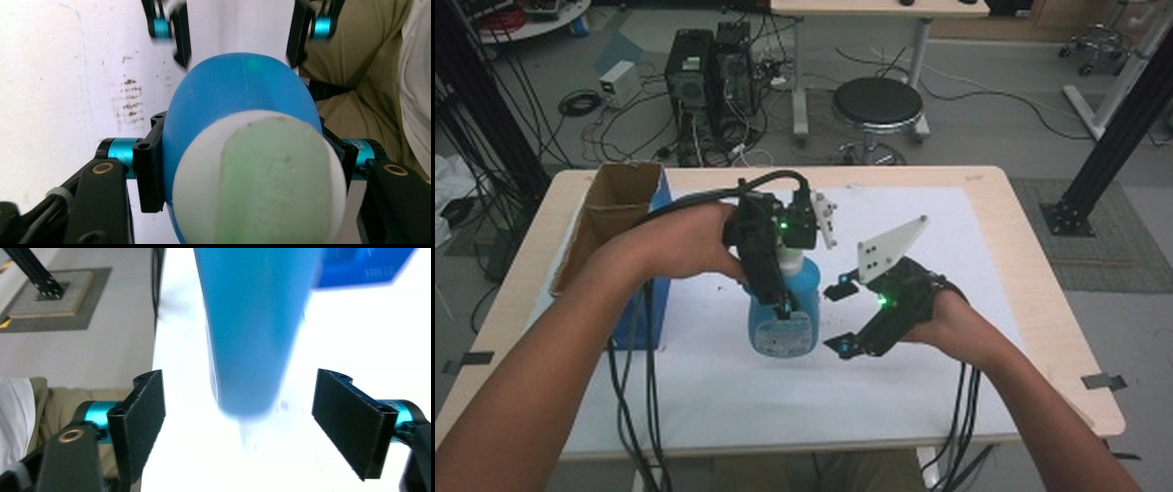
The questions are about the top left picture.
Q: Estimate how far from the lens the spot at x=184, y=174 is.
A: 6.3 cm.
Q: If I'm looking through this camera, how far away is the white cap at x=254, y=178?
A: 5.7 cm.
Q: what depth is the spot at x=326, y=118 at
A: 44.8 cm.
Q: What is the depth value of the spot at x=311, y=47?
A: 43.5 cm.
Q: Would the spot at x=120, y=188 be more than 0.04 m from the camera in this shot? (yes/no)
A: Yes.
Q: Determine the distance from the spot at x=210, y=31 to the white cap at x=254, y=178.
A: 29.0 cm.
